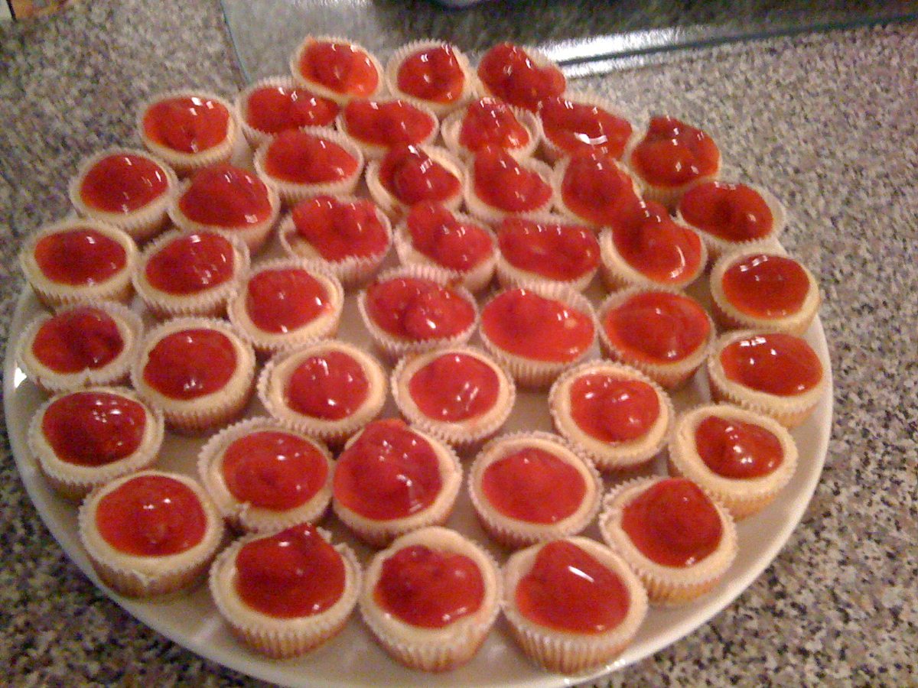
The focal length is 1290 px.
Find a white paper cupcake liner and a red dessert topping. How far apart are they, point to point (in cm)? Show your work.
White paper cupcake liner: at (92, 474), depth ≈ 45.4 cm
Red dessert topping: at (572, 591), depth ≈ 42.8 cm
Difference across the image ≈ 17.0 cm
Depth difference = 45.4 − 42.8 = 2.6 cm
Distance = √(difference across the image² + depth difference²) = √(17.0² + 2.6²) = 17.2 cm
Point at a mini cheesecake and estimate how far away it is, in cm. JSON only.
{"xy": [286, 589], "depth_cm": 42.5}
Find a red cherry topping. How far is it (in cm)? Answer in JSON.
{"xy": [151, 517], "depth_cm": 43.9}
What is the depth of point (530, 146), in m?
0.597
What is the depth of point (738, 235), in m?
0.560
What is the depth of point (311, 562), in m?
0.429
